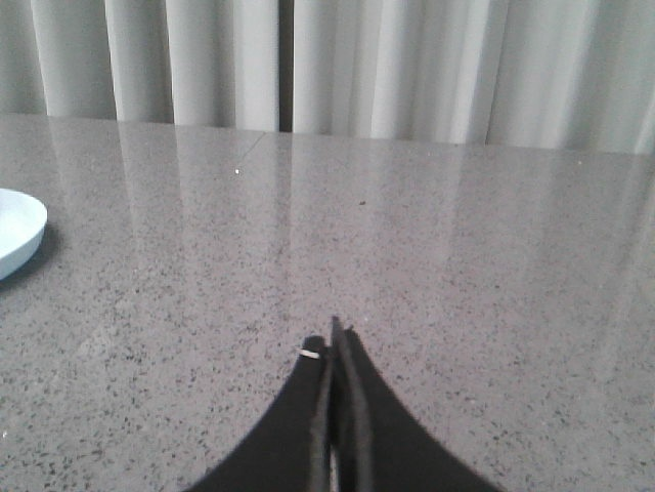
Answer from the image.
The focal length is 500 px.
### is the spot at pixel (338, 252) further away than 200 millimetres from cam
Yes.

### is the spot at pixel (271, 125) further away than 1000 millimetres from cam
No.

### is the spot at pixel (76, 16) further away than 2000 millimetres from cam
No.

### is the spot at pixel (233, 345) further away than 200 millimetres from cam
Yes.

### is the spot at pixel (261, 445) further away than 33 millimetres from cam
Yes.

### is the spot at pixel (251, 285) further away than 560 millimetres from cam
No.

